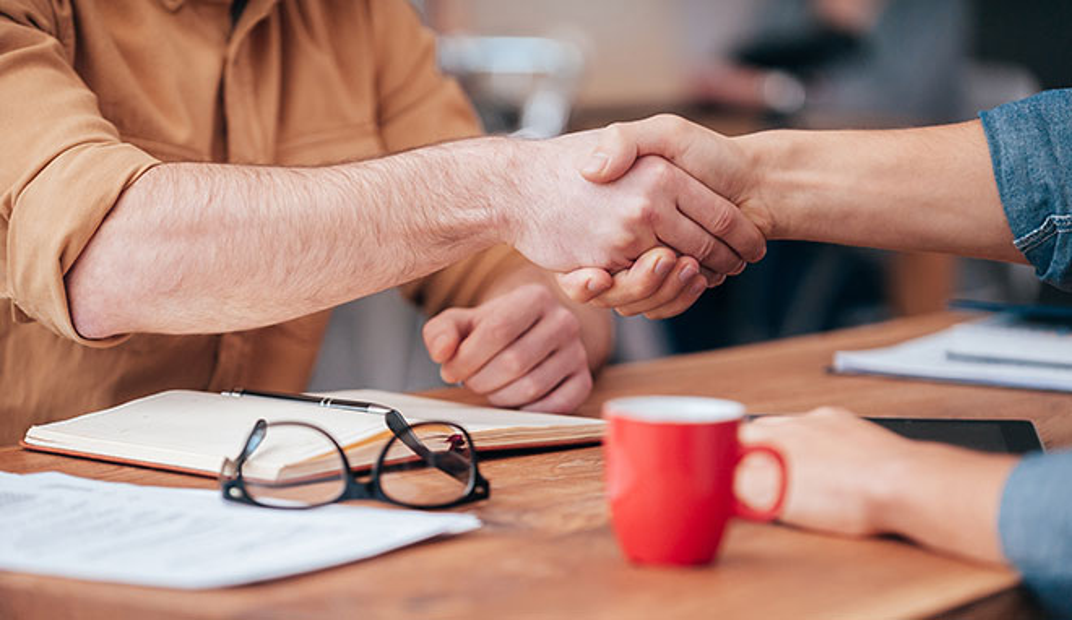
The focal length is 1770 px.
I'm about to grab the eyeglass lens at pixel 291,477. How wide is it? -> Approx. 54 millimeters
Any idea how far the dark tablet device at pixel 968,432 is from the open notebook at pixel 233,419? -> Approx. 428 millimeters
Sanity check: how long is the open notebook at pixel 233,419 really? -> Approx. 328 millimeters
Length of the eyeglasses at pixel 330,477 (longest side)? -> Approx. 130 millimeters
Can you tell me which is farther away, the eyeglass lens at pixel 291,477 or the dark tablet device at pixel 968,432? -> The dark tablet device
